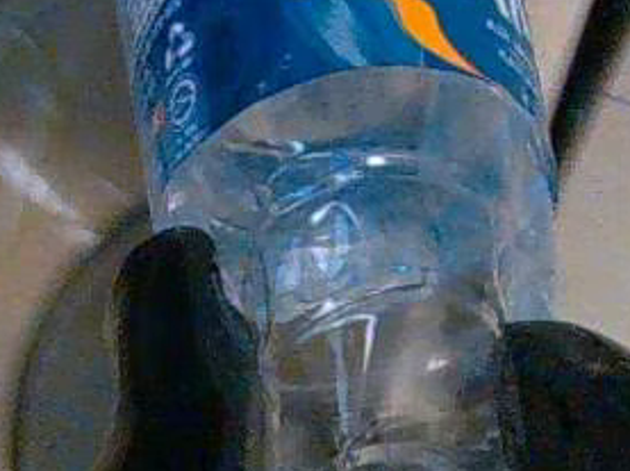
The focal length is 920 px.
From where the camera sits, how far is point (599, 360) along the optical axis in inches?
3.39

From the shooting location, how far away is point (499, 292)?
11.1cm

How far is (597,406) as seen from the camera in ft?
0.256

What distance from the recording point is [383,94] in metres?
0.112

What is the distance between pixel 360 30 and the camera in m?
0.112

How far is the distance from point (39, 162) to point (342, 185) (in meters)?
0.671

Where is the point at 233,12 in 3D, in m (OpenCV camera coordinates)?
(-0.010, -0.028, 0.116)

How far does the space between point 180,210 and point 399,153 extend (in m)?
0.029

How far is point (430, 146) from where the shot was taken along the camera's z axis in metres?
0.113

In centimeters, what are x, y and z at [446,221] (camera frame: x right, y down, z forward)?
(1.6, -0.2, 11.1)

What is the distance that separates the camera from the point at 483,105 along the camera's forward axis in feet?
0.381

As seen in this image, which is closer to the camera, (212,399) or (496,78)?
(212,399)

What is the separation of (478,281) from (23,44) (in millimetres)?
744

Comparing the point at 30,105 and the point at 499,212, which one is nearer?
the point at 499,212

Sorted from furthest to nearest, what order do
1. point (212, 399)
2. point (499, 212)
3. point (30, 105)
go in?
1. point (30, 105)
2. point (499, 212)
3. point (212, 399)

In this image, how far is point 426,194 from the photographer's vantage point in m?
0.112

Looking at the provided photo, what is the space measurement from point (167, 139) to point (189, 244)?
21mm

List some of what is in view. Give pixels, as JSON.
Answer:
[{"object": "clear plastic bottle", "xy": [346, 176]}]
